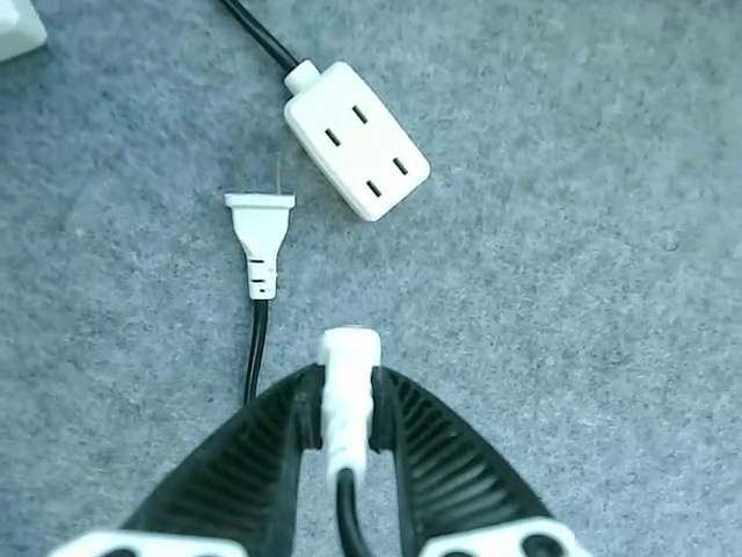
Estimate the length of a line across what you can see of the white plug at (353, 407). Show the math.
True size ≈ 1.1 cm
Opposite edges: (321, 407), (372, 407)
Apparent size = 372 - 321 = 51 px
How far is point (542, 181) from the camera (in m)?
0.217
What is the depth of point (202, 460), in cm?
9.2
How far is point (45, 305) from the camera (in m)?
0.187
